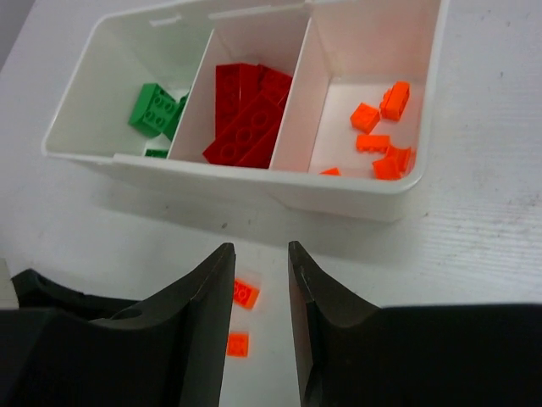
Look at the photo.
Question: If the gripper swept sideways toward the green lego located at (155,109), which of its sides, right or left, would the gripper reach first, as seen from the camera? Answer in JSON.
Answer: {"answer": "right"}

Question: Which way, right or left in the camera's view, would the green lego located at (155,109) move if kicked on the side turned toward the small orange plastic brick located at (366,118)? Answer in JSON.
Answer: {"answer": "left"}

